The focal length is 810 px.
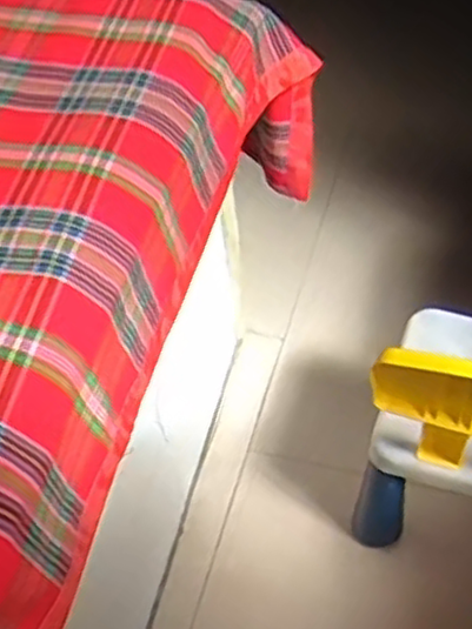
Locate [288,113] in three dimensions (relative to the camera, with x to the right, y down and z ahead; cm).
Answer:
(6.7, -25.1, 103.3)

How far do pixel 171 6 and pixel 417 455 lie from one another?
55.2 centimetres

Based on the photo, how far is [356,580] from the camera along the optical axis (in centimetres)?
104.8

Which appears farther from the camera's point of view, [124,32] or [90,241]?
[124,32]

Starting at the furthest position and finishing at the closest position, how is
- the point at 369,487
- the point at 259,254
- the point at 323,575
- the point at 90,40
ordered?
the point at 259,254 → the point at 323,575 → the point at 369,487 → the point at 90,40

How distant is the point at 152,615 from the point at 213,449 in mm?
249

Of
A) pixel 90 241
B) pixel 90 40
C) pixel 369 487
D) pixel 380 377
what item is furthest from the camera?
pixel 369 487

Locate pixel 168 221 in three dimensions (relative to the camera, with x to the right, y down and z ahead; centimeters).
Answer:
(-6.0, -8.4, 75.1)

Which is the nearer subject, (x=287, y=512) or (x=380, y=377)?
(x=380, y=377)

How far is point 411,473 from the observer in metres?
0.87

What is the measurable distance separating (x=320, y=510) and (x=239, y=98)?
53.2 centimetres

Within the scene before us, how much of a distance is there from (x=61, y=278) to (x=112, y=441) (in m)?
0.14

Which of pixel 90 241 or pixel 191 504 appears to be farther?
pixel 191 504

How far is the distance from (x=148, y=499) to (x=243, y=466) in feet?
0.48

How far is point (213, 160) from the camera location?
33.17 inches

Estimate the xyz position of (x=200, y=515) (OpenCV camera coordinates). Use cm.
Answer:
(-4.9, 27.5, 108.6)

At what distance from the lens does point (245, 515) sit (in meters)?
1.10

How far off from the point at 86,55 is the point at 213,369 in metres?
0.54

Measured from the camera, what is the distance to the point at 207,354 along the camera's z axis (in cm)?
126.3

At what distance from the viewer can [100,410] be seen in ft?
2.09

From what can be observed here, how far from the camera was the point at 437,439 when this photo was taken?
86.9 cm

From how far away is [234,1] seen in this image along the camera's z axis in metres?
0.90

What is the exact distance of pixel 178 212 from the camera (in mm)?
771
